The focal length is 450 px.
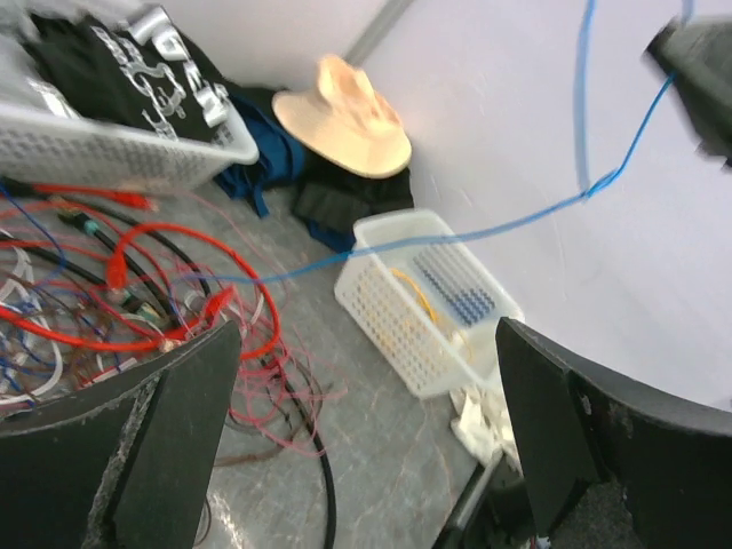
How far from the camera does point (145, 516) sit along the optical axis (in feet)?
0.29

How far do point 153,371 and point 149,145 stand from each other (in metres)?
0.35

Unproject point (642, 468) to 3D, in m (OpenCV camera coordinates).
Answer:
(0.042, 0.030, 0.069)

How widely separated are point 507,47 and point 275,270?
566mm

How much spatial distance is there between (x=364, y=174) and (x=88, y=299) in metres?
0.47

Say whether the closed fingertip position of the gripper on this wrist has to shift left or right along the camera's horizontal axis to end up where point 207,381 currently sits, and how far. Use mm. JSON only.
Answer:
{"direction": "left", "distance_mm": 42}

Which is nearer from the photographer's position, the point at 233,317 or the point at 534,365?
the point at 534,365

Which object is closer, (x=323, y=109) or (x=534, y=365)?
(x=534, y=365)

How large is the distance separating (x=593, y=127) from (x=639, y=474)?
2.545 feet

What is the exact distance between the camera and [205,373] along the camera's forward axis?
4.61 inches

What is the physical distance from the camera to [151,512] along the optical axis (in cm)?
8.9

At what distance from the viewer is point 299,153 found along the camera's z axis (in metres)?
0.65

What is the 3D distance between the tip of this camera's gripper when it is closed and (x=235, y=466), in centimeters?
27.3

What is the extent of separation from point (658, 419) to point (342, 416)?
0.44m

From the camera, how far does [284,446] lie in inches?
15.90

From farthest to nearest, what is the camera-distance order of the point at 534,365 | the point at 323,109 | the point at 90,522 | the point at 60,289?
the point at 323,109, the point at 60,289, the point at 534,365, the point at 90,522

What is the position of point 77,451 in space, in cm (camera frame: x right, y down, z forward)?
(-4.5, 2.6, 6.7)

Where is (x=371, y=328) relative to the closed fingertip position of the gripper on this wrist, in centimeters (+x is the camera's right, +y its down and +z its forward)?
(0.0, 5.1, 44.5)

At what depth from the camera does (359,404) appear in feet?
1.69

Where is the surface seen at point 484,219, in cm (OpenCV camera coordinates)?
(20.6, -10.6, 82.7)

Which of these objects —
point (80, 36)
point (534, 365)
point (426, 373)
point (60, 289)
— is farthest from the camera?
point (426, 373)

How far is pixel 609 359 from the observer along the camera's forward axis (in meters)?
0.76

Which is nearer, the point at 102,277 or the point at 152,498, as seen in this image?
the point at 152,498

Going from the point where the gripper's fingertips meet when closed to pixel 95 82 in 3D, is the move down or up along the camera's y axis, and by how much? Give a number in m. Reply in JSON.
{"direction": "up", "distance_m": 0.181}

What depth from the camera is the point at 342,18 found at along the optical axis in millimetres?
807

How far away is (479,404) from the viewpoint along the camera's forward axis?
0.66m

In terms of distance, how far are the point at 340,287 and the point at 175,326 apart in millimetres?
251
